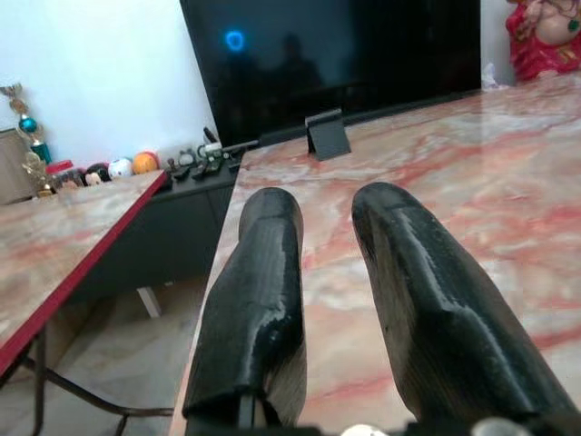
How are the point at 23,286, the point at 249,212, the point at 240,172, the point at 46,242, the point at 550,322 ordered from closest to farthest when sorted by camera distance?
1. the point at 249,212
2. the point at 550,322
3. the point at 23,286
4. the point at 46,242
5. the point at 240,172

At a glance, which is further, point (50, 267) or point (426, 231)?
point (50, 267)

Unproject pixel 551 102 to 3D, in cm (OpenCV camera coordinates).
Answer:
(49.3, -21.4, 68.9)

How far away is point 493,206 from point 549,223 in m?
0.057

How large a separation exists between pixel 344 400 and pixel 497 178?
0.345 metres

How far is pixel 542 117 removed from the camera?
61.3 cm

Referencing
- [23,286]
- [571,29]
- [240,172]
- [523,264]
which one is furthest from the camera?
[571,29]

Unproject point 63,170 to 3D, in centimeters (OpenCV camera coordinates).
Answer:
(-90.5, -18.0, 146.0)

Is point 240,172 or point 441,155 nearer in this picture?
point 441,155

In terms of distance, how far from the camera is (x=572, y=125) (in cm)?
54.3

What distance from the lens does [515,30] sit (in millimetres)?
1355

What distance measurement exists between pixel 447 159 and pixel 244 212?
50.0 cm

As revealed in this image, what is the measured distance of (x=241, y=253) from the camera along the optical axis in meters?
0.071

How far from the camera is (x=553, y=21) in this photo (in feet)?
4.338

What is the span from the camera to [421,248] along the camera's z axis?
0.067m

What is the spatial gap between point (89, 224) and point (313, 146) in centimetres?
43.1

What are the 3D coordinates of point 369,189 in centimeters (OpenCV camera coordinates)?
(2.1, -0.7, 9.8)

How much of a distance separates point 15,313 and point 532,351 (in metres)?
0.477

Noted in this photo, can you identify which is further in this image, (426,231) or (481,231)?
(481,231)

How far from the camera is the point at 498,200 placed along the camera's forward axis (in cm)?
38.3

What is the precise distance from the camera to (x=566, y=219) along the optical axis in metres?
0.324

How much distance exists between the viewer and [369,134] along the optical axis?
77.0 cm

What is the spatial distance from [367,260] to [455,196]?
1.174 ft
